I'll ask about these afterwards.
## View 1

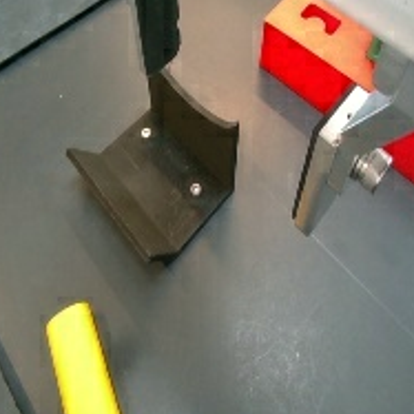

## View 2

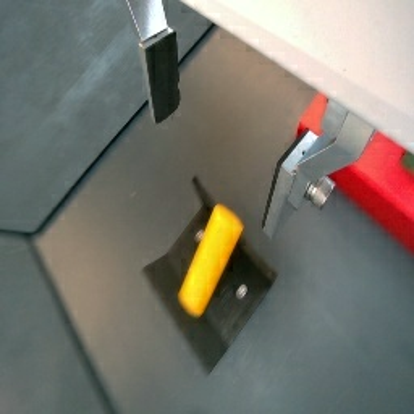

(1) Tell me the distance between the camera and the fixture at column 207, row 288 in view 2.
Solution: 28.5 cm
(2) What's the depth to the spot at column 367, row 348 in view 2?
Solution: 27.8 cm
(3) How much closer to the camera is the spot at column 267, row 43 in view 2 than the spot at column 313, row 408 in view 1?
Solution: 18.7 cm
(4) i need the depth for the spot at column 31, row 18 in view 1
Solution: 42.3 cm
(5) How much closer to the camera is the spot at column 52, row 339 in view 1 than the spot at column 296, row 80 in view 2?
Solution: 11.0 cm
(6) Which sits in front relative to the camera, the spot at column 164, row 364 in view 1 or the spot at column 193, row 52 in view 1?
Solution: The spot at column 164, row 364 in view 1
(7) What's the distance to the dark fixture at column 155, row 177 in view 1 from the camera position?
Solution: 34.3 cm
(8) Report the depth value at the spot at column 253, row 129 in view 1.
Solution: 37.7 cm
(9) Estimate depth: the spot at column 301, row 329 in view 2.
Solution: 29.5 cm
